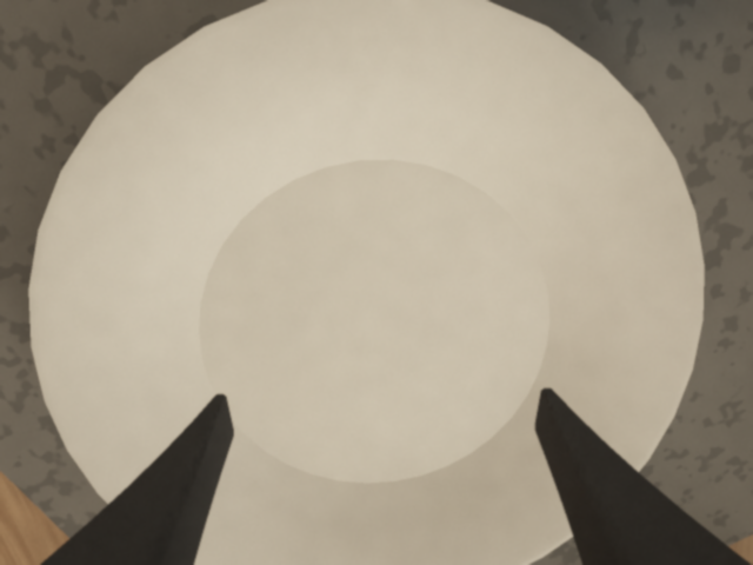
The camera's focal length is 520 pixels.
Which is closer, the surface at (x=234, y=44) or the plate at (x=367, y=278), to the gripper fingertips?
plate
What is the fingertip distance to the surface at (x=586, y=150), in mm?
113
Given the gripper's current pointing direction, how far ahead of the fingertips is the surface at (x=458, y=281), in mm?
72
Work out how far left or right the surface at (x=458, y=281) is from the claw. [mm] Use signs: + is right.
+30
